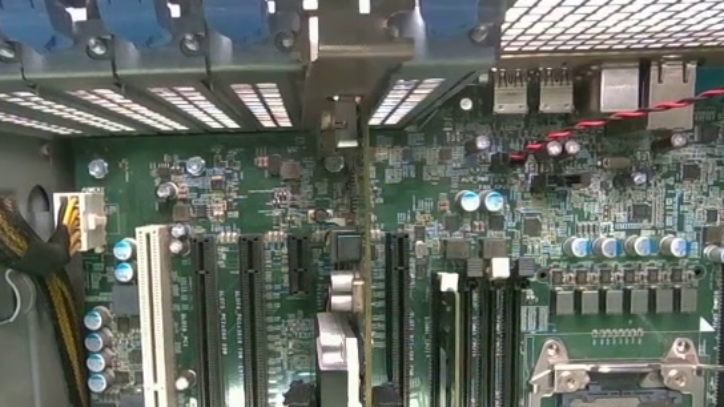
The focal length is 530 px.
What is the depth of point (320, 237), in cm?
22.4
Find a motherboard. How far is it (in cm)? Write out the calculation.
Position in the image: (568, 264)
Endpoints: (84, 271), (723, 309)
Size in the image = √((723 − 84)² + (309 − 271)²) = 640 px
Real size ≈ 27.7 cm
Depth = focal length × real size / size in the image = 530 × 27.7 / 640 = 22.9 cm
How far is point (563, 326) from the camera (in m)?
0.225
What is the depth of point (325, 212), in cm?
22.1
